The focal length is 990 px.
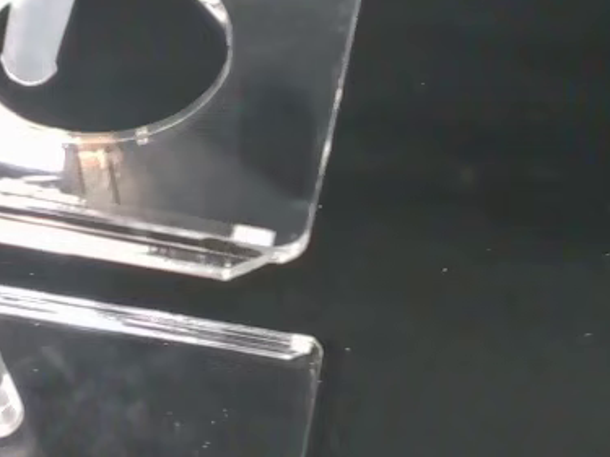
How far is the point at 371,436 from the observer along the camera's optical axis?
0.324 meters

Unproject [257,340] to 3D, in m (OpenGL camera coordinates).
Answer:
(-0.016, -0.039, -0.342)

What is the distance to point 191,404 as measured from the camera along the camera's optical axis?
0.326 m

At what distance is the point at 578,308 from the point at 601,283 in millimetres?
14

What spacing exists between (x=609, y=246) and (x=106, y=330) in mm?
185

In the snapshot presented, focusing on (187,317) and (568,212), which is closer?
(187,317)

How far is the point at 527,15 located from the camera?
0.447m

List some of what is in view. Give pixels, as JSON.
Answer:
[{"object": "transparent stand", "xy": [267, 161]}]

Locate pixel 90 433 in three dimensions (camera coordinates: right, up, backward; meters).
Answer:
(-0.069, -0.067, -0.318)

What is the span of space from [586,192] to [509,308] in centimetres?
6.3

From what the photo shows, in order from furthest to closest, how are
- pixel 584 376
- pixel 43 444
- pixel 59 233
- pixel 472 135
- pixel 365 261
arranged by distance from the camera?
pixel 472 135
pixel 365 261
pixel 584 376
pixel 43 444
pixel 59 233

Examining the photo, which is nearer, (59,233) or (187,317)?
(59,233)

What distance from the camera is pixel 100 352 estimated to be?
33.6 centimetres

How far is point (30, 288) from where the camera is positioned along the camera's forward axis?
1.160 ft

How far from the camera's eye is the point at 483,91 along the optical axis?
418mm

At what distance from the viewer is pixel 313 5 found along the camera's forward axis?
180 mm

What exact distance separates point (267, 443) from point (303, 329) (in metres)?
0.046

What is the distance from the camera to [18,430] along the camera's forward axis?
0.318 meters
